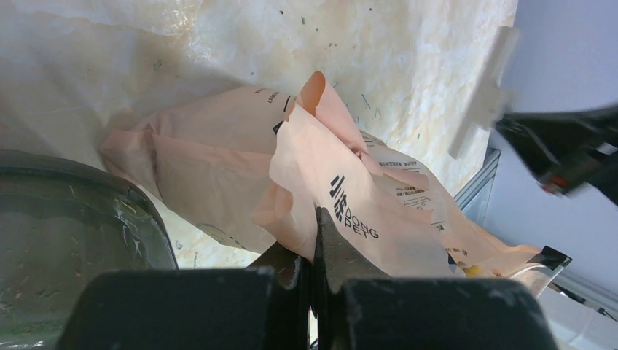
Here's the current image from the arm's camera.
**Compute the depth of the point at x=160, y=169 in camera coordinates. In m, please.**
0.185 m

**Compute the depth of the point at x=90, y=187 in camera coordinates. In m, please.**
0.124 m

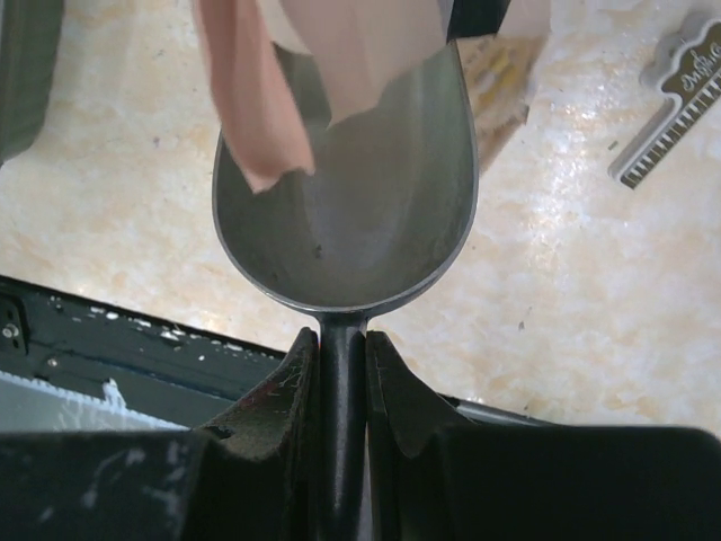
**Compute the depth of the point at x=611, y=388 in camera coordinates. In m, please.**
0.385 m

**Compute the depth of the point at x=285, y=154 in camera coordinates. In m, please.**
0.162 m

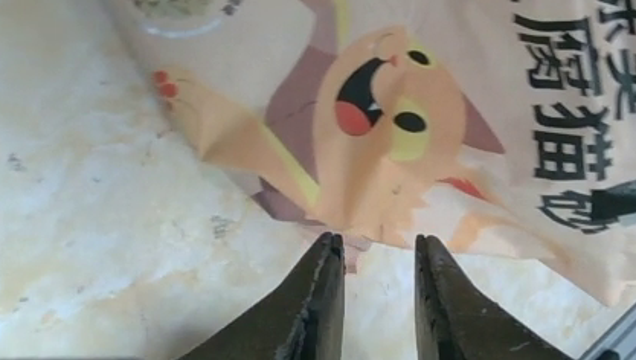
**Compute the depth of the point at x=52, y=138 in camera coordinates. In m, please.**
0.274 m

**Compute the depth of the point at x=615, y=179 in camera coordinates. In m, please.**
0.205 m

